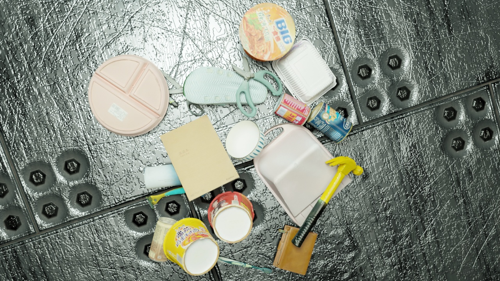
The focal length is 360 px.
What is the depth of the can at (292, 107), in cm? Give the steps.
Edges: (277, 101), (307, 118)
Real size parallel to the image plane ≈ 10.1 cm
Size in pixels = √((307 − 277)² + (118 − 101)²) = 34 px
Depth = focal length × real size / size in pixels = 360 × 10.1 / 34 = 106.9 cm
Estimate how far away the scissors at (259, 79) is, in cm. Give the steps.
Edges: (242, 54), (276, 95)
Real size parallel to the image plane ≈ 15.0 cm
Size in pixels = √((276 − 242)² + (95 − 54)²) = 53 px
Depth = focal length × real size / size in pixels = 360 × 15.0 / 53 = 101.9 cm
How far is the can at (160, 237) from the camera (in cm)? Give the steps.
Edges: (166, 217), (156, 261)
Real size parallel to the image plane ≈ 13.2 cm
Size in pixels = √((166 − 156)² + (261 − 217)²) = 45 px
Depth = focal length × real size / size in pixels = 360 × 13.2 / 45 = 105.6 cm
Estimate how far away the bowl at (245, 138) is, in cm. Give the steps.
Edges: (246, 120), (245, 161)
Real size parallel to the image plane ≈ 11.7 cm
Size in pixels = √((246 − 245)² + (161 − 120)²) = 41 px
Depth = focal length × real size / size in pixels = 360 × 11.7 / 41 = 102.7 cm
